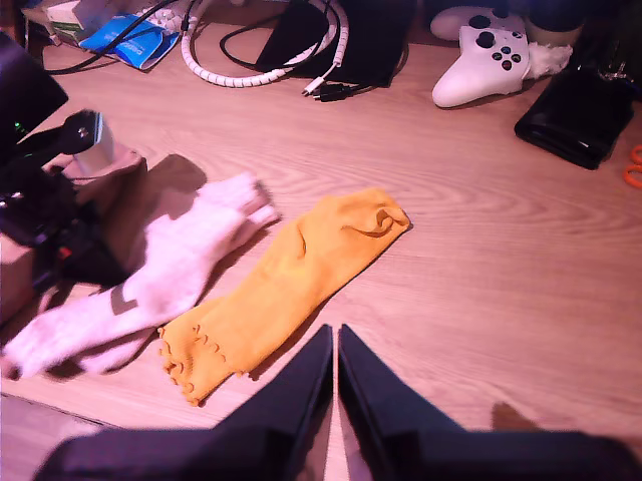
Let me know the depth of the frilly cuff at [206, 365].
About 0.390 m
Looking at this photo, is the point at [209, 186] or the point at [413, 384] farther from where the picture was taken?
The point at [209, 186]
Please determine how far apart the frilly cuff at [206, 365] and the point at [615, 391] are.
About 0.330 m
